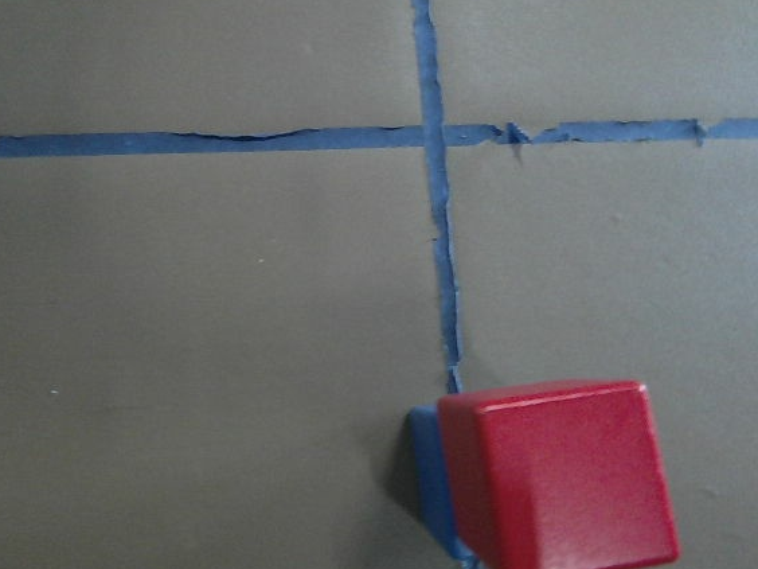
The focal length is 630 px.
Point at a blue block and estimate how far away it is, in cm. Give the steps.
Location: (438, 518)
Endpoints: (414, 407), (453, 557)
Size in the image = sqrt((453 - 414)^2 + (557 - 407)^2) = 155 px
Actual size: about 6.2 cm
Distance from the camera = focal length * actual size / size in the image = 630 * 6.2 / 155 = 25.2 cm
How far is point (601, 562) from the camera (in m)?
0.17
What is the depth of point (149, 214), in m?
0.27
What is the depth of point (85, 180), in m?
0.27
